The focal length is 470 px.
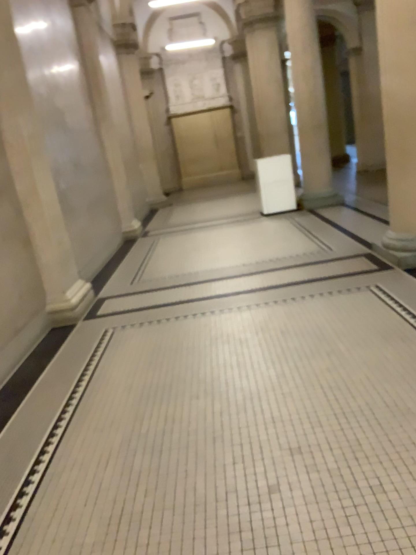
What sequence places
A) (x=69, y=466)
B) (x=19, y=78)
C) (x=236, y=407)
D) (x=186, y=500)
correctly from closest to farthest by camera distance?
(x=186, y=500) → (x=69, y=466) → (x=236, y=407) → (x=19, y=78)

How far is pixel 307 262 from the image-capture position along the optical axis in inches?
195

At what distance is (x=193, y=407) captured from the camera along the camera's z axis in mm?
2654

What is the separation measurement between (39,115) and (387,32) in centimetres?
328

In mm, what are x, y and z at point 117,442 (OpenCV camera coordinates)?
(-480, 869, 2453)

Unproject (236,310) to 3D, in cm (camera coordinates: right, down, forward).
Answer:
(24, 30, 406)

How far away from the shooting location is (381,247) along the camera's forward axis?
4883 mm

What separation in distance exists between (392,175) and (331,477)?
10.6ft

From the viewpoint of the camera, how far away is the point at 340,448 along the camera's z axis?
2.11m

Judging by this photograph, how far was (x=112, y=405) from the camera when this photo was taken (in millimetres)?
2830

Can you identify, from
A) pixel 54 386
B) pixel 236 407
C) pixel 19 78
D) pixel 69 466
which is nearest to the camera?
pixel 69 466

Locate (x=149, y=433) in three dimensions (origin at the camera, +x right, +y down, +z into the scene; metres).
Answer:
(-0.31, 0.83, 2.48)

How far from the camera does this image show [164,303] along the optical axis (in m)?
4.51

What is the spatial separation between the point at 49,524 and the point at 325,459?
1.20m

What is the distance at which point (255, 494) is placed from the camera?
1925 millimetres

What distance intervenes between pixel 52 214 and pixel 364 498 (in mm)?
3674

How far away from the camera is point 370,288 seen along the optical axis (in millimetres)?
3973

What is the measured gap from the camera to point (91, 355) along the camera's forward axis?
3.63 meters

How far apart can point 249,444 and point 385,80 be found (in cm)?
350

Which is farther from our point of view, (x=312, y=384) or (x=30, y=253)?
(x=30, y=253)

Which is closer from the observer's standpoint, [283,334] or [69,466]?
[69,466]

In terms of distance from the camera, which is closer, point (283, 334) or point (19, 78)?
point (283, 334)

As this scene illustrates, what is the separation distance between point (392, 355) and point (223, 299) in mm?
1854
